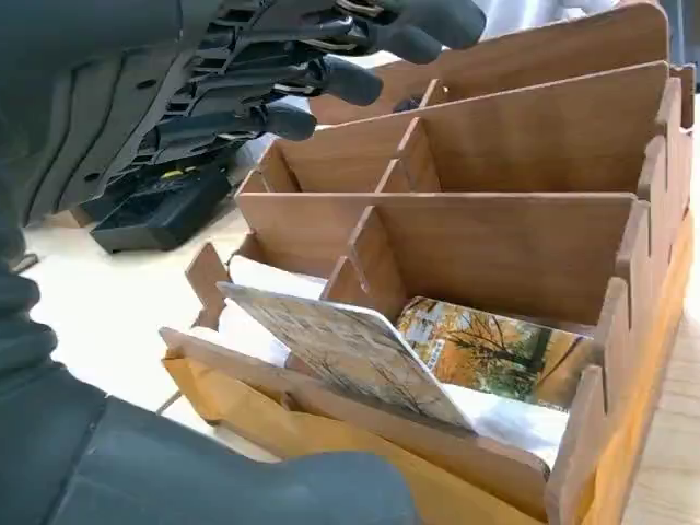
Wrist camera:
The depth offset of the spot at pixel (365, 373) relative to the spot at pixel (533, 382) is -3.3 centimetres.
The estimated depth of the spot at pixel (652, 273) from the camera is 14.3 centimetres.
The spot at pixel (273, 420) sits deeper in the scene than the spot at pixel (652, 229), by 6.4 centimetres.
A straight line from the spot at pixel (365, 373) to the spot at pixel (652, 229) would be 9.5 centimetres long.
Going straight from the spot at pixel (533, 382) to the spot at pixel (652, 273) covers 5.0 centimetres.
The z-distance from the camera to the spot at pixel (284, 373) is 16.8 centimetres.
